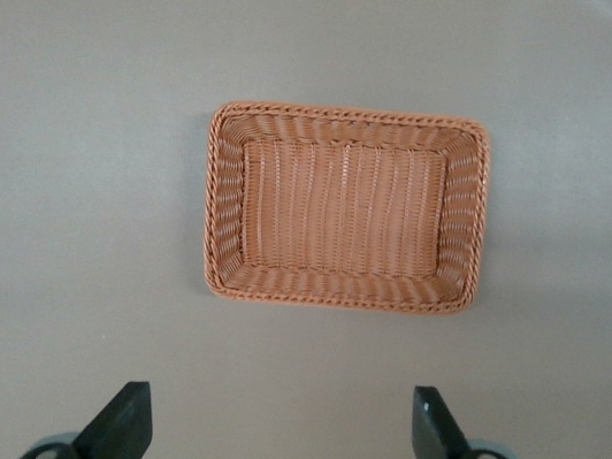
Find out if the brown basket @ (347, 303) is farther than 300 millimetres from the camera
Yes.
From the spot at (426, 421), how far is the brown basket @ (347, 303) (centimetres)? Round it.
The distance is about 44 centimetres.
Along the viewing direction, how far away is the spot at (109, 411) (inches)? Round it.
About 5 inches from the camera.
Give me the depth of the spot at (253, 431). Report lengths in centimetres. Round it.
I'd say 64 centimetres.
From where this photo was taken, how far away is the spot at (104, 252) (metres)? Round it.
Somewhere near 0.62 metres.
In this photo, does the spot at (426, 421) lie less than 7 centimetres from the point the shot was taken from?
No.
